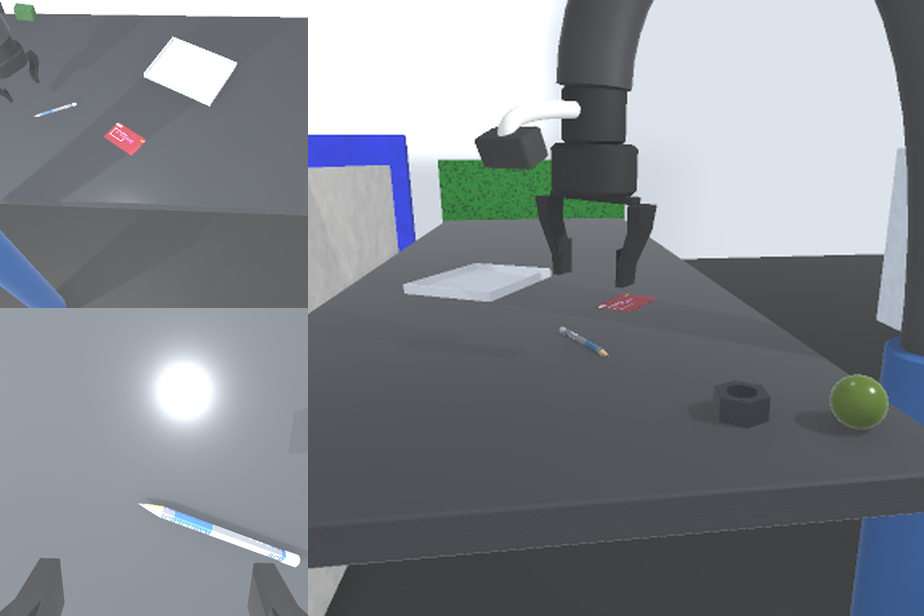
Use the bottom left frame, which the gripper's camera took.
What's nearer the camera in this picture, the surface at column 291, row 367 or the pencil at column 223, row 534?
The surface at column 291, row 367.
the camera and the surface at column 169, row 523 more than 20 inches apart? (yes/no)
No.
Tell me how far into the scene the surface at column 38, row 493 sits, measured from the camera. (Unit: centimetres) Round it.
22 centimetres.
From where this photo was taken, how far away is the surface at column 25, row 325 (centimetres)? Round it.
18 centimetres.
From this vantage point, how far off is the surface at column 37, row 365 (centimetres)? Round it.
19 centimetres.
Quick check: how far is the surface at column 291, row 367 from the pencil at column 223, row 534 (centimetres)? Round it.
10 centimetres.
